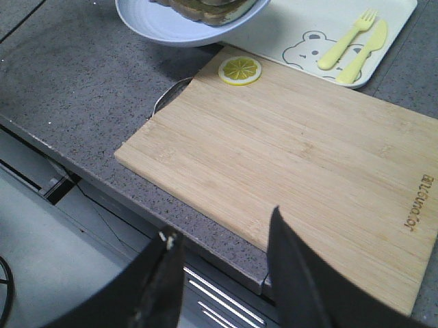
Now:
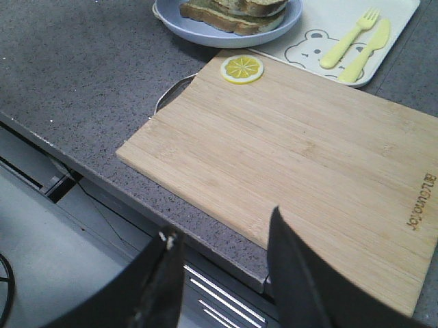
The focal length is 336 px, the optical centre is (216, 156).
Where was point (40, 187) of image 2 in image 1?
[39, 189]
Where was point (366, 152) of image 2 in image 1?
[364, 153]
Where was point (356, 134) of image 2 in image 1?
[353, 136]
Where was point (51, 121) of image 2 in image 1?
[49, 123]
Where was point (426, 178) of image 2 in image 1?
[423, 179]
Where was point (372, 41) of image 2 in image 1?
[370, 42]
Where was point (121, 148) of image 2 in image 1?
[119, 150]
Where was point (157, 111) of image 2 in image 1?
[155, 112]
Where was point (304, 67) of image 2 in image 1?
[301, 68]
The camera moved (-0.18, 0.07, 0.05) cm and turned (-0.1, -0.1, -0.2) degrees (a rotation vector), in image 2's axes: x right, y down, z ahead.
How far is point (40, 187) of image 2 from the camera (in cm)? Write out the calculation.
Same point in image 1: (39, 189)
Lens distortion: small
With the camera's turn undone = (39, 189) rotated by (0.1, 0.1, 0.2) degrees = (40, 188)
Disparity in y = 188 - 187 = 1 px, too small to triangulate
Depth ≈ 68.9 cm
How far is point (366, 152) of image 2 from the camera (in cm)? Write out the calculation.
Same point in image 1: (364, 153)
Lens distortion: small
With the camera's turn undone = (364, 153) rotated by (0.1, 0.1, 0.2) degrees = (365, 153)
Disparity in x = 365 - 366 = -1 px, too small to triangulate
Depth ≈ 36.9 cm
